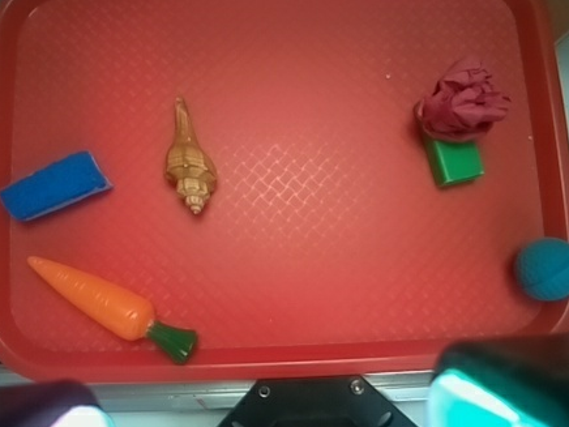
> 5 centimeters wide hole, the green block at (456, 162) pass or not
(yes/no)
yes
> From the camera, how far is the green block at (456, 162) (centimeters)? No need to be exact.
28 centimeters
